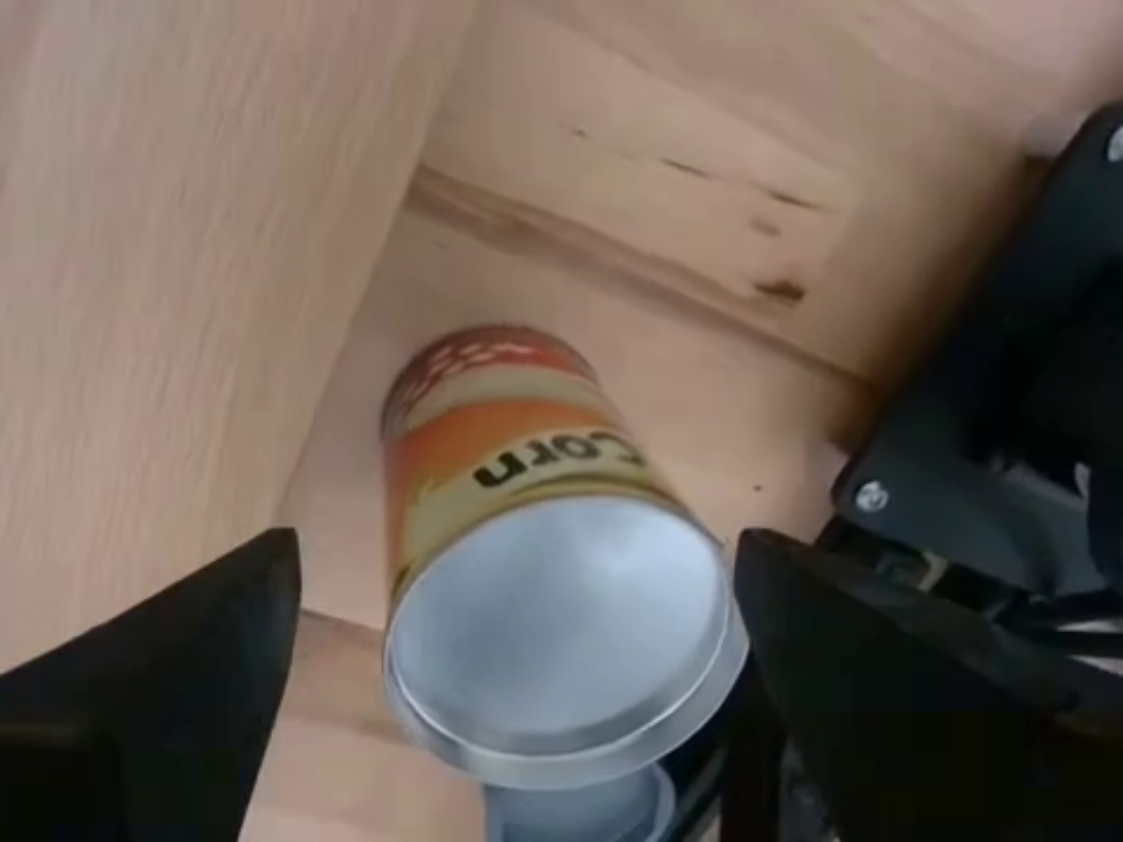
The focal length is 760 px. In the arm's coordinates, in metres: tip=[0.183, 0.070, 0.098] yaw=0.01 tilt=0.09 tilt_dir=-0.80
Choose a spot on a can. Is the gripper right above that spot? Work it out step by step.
Can: pixel (565, 630)
Going straight down, the gripper lands at: (512, 483)
Offset right in the picture ≈ 0.010 m
Offset up in the picture ≈ -0.025 m
Picture right, in the arm's axes = (cos(yaw), sin(yaw)) = (cos(0.01), sin(0.01)) = (1.000, 0.010)
Picture up, in the arm's axes = (-sin(yaw), cos(yaw)) = (-0.010, 1.000)
Move = offset right * picture right + offset up * picture up = 0.010 * (1.000, 0.010) + (-0.025) * (-0.010, 1.000) = (0.010, -0.025) m
Goal = tip + move = (0.183, 0.070) + (0.010, -0.025) = (0.193, 0.045) m
Length of the move = sqrt(0.010^2 + (-0.025)^2) = 0.027 m
Lined up (within 0.02 m)? 0.027 >= 0.02, so no
